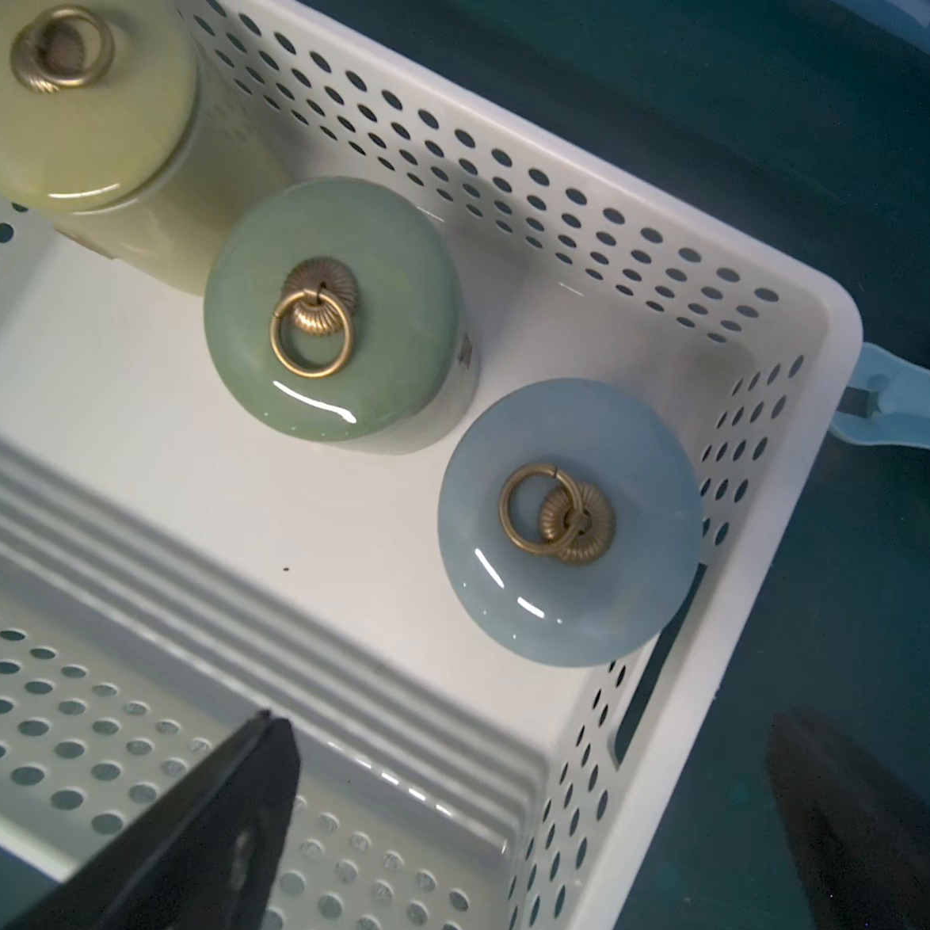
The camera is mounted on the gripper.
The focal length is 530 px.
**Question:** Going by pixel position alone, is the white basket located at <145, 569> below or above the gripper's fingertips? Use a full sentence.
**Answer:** In the picture, the white basket located at <145, 569> is above the gripper's fingertips.

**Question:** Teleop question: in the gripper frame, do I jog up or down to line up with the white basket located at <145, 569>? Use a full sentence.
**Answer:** In gripper coordinates, pointing straight at the white basket located at <145, 569> requires the gripper to move down.

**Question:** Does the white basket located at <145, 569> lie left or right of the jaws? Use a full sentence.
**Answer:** Relative to the gripper, the white basket located at <145, 569> is on the left.

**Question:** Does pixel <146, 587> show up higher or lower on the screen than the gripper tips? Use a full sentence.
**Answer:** In the photo, pixel <146, 587> appears higher than the gripper tips.

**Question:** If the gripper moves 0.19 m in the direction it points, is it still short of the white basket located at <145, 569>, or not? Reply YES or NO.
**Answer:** NO

